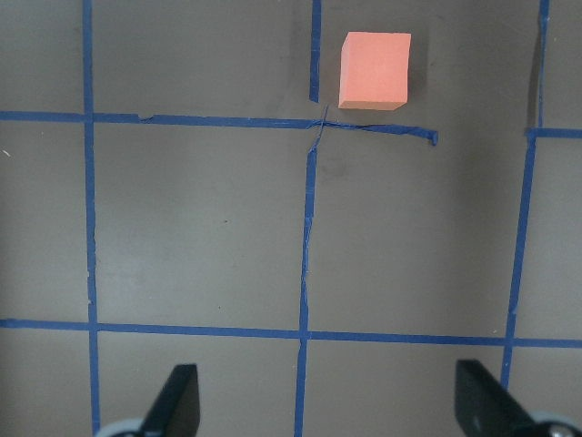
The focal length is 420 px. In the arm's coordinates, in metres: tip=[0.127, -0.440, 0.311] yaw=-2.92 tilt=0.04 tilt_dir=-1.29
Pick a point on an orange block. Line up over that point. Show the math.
Orange block: at (375, 58)
Spot straight below the gripper: (306, 252)
Offset right in the picture ≈ 0.064 m
Offset up in the picture ≈ 0.189 m
Picture right, in the arm's axes = (cos(yaw), sin(yaw)) = (cos(-2.92), sin(-2.92)) = (-0.976, -0.220)
Picture up, in the arm's axes = (-sin(yaw), cos(yaw)) = (0.220, -0.976)
Move = offset right × picture right + offset up × picture up = 0.064 × (-0.976, -0.220) + 0.189 × (0.220, -0.976) = (-0.021, -0.199) m
Goal = tip + move = (0.127, -0.440) + (-0.021, -0.199) = (0.106, -0.639) m
Length of the move = √((-0.021)² + (-0.199)²) = 0.200 m
Lined up before moving (within 0.02 m)? 0.200 ≥ 0.02, so no
